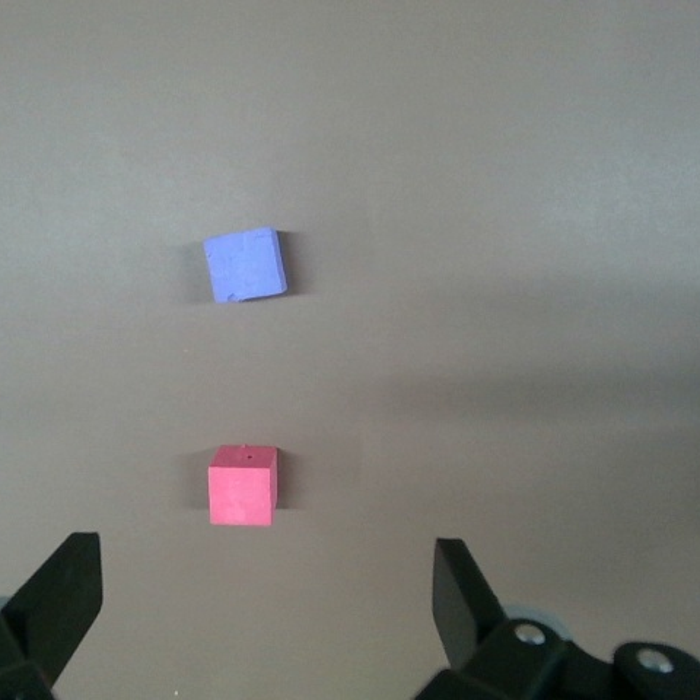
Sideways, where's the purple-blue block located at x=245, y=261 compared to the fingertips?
Left: 4.2 centimeters
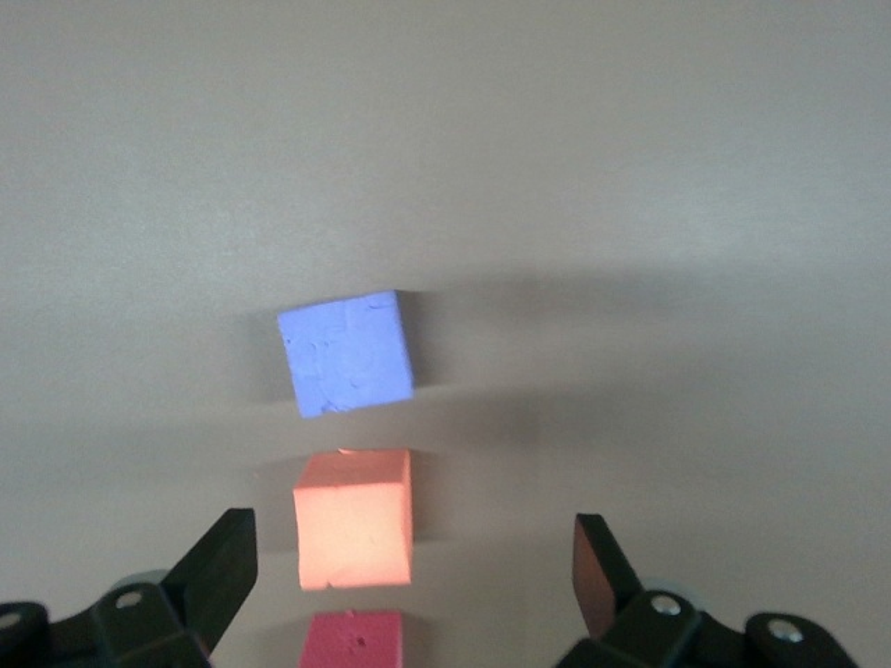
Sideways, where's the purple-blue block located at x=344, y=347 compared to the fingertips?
Left: 4.6 centimeters
